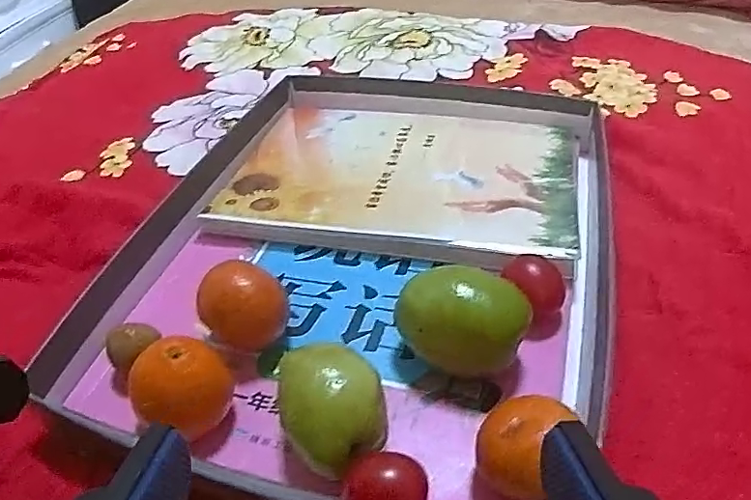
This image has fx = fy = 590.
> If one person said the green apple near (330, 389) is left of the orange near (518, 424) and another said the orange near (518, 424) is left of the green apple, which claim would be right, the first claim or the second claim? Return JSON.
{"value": "the first claim"}
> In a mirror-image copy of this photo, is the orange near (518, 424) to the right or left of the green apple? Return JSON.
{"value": "left"}
